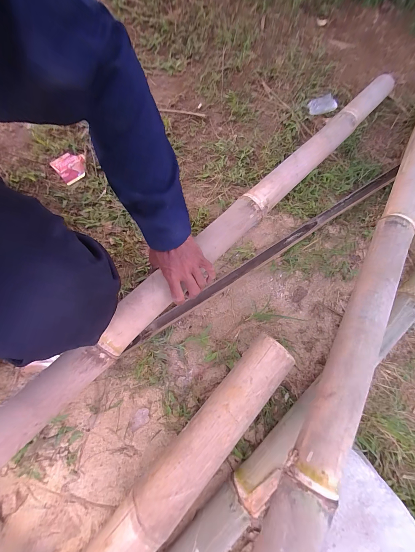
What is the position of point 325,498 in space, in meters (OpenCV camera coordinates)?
(0.145, 0.274, 0.297)

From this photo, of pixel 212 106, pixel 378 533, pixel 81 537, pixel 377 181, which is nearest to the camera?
pixel 378 533

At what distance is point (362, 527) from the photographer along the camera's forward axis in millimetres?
380

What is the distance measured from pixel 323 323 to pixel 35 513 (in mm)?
684

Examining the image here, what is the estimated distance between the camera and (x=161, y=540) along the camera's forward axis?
0.382m

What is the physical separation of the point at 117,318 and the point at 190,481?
0.935 feet

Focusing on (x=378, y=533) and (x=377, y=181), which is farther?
(x=377, y=181)

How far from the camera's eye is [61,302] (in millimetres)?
220

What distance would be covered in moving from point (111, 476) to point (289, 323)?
0.480 metres

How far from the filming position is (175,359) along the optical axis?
1.809 ft

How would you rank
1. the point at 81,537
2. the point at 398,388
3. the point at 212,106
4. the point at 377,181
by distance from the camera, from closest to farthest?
the point at 81,537 → the point at 398,388 → the point at 377,181 → the point at 212,106

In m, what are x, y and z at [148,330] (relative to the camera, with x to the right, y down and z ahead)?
(-0.127, 0.119, 0.535)

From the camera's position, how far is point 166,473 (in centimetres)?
40.3

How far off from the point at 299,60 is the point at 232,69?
0.230m

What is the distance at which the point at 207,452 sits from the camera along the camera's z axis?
40.0cm

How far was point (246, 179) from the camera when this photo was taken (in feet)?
2.293

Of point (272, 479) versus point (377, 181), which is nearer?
point (272, 479)

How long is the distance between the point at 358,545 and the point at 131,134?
681 millimetres

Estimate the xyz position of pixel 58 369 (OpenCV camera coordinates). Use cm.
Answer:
(-22.0, 13.8, 37.0)

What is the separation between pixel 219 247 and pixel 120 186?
8.10 inches

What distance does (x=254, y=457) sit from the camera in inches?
17.52

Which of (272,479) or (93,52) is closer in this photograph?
(93,52)

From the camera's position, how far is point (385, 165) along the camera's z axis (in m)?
0.706
